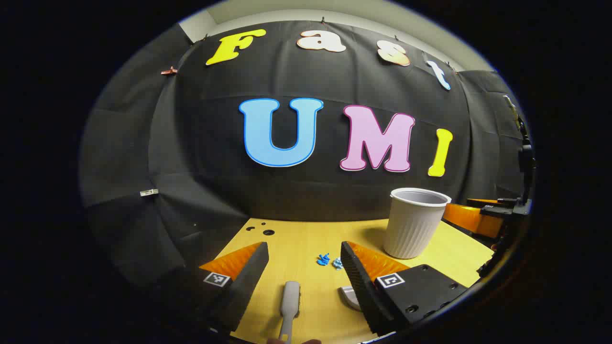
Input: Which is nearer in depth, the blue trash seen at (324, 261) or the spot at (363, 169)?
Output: The blue trash seen at (324, 261)
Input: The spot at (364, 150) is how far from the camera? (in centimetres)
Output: Approx. 62.8 centimeters
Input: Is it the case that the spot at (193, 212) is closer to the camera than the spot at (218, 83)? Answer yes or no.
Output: No
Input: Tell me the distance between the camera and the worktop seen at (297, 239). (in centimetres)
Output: Approx. 59.4 centimeters
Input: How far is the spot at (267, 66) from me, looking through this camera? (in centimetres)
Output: Approx. 49.9 centimeters
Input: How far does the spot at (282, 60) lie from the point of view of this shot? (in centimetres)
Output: Approx. 49.4 centimeters
